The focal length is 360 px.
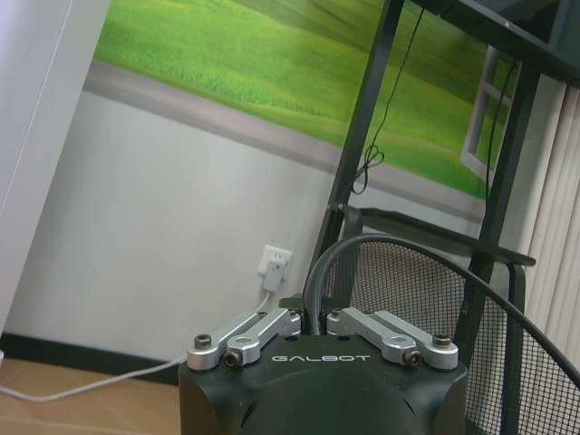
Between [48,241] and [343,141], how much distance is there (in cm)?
82.6

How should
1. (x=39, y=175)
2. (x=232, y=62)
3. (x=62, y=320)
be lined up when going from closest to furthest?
(x=39, y=175), (x=62, y=320), (x=232, y=62)

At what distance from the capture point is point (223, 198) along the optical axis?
0.980 metres

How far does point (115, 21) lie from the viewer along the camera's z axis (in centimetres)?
90.1

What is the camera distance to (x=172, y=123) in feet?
3.091

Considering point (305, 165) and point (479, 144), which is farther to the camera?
point (479, 144)

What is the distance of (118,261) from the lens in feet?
2.997

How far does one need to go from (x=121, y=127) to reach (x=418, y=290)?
986 millimetres

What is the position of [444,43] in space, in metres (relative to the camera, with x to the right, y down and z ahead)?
(0.497, -0.578, 1.143)

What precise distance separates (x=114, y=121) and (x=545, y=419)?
150.7 cm

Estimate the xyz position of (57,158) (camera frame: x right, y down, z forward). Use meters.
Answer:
(-0.429, -0.120, 0.654)

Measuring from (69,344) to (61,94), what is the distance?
61.2 centimetres

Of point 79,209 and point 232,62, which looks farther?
point 232,62

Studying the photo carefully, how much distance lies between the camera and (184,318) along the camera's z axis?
95.7cm

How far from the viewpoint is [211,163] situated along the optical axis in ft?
3.182

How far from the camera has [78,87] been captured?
0.651 m

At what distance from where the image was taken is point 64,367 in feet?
2.849

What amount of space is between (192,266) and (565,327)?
3.763 feet

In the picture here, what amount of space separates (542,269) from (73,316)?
1.327 metres

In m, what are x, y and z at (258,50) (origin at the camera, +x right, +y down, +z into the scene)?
(-0.089, -0.483, 0.996)

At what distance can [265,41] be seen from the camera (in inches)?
39.36

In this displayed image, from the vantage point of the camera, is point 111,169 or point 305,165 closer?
point 111,169

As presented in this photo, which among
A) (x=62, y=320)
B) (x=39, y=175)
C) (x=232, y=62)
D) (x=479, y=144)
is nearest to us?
(x=39, y=175)
